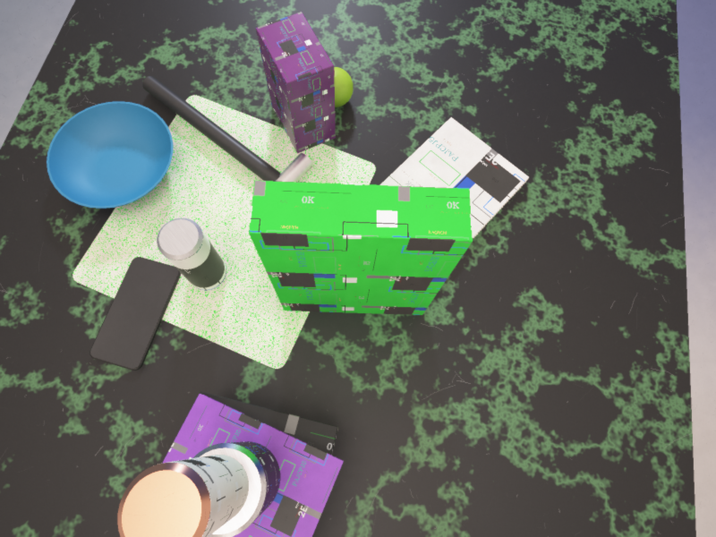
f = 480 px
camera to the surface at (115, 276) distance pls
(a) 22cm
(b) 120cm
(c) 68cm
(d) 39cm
(c) 68cm
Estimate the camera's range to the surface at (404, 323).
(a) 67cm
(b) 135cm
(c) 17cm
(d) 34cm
(a) 67cm
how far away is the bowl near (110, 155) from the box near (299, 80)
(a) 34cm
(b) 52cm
(a) 34cm
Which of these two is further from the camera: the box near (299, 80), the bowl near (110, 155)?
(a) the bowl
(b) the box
(a) the bowl
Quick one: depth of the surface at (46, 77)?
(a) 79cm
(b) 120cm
(a) 79cm
